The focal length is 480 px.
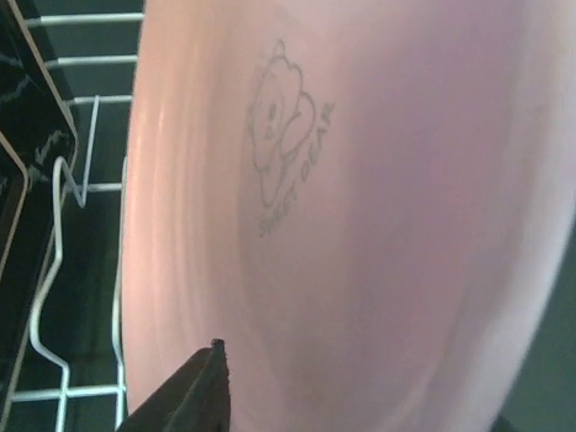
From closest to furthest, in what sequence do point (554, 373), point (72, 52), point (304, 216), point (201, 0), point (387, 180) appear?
point (387, 180) < point (304, 216) < point (201, 0) < point (554, 373) < point (72, 52)

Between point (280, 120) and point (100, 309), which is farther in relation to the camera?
point (100, 309)

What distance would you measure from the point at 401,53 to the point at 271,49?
6.5 cm

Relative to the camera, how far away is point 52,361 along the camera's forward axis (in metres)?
0.25

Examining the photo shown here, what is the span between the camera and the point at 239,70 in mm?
168

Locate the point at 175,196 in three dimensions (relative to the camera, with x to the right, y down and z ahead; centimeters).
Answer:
(-4.2, -0.7, 18.4)

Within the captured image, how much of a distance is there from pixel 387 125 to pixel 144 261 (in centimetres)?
11.4

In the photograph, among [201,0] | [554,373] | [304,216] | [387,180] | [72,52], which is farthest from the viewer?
[72,52]

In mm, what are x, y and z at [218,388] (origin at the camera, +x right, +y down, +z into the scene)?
(-12, 29, 83)

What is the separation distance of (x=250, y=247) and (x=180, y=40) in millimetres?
91

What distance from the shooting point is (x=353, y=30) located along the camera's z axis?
11.5cm

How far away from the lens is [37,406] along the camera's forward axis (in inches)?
9.87

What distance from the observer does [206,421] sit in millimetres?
75

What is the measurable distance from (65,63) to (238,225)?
23.8 centimetres

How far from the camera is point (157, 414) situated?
0.219 ft

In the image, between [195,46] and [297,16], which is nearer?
[297,16]

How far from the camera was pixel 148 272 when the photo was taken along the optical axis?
0.583 ft

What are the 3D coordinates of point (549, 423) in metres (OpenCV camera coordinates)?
(0.137, 0.109, 0.249)

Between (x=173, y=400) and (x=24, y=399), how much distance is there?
0.22 m

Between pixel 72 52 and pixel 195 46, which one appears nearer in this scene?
pixel 195 46

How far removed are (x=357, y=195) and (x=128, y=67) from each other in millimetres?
270

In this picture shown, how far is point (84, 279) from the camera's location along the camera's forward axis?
273 mm

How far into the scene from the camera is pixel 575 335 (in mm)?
266
